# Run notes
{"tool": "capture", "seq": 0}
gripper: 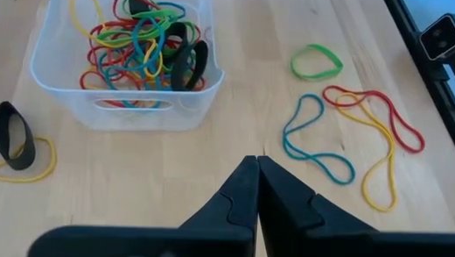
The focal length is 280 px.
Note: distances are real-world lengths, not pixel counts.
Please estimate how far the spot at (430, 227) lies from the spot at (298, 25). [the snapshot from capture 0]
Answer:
26.9 centimeters or so.
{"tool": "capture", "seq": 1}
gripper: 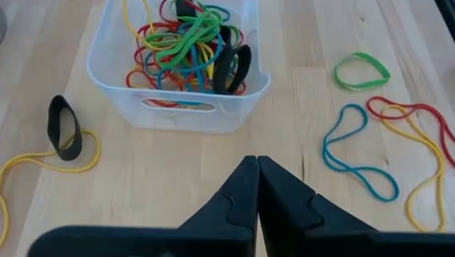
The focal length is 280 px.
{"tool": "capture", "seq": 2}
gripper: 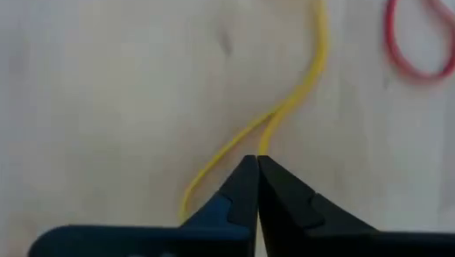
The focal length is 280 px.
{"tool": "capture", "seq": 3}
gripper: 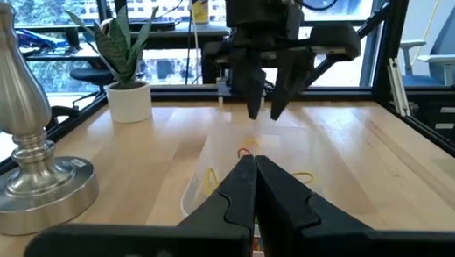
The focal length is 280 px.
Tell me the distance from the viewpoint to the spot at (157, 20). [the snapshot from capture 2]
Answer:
It's 10.9 centimeters away.
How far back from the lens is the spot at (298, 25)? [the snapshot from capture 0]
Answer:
Maybe 37.2 centimeters.
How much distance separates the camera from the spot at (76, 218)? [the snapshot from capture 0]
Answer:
Roughly 22.8 centimeters from the viewpoint.
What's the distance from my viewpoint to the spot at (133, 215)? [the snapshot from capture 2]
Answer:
Close to 10.6 centimeters.
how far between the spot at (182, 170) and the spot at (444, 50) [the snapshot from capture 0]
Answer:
They're about 34.5 centimeters apart.
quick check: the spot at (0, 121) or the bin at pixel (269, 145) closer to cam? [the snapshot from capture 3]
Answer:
Going with the spot at (0, 121).
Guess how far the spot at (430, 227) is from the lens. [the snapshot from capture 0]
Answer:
The camera is 27.7 centimeters from the spot at (430, 227).
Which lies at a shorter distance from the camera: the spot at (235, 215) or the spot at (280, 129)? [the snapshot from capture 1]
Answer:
The spot at (235, 215) is the nearer one.
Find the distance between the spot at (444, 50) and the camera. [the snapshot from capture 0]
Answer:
34.6 centimeters from the camera.
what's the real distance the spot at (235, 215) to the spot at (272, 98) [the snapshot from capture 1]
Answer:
Roughly 25.2 centimeters.
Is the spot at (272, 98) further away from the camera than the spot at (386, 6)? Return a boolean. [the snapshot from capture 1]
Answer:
False
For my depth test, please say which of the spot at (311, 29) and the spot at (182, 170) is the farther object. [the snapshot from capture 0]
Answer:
It would be the spot at (311, 29).
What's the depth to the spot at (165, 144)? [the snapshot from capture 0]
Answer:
It's about 26.9 centimeters away.
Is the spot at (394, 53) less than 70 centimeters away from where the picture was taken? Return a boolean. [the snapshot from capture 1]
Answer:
True
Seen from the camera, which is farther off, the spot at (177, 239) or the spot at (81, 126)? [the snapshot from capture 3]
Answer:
The spot at (81, 126) is the farther one.
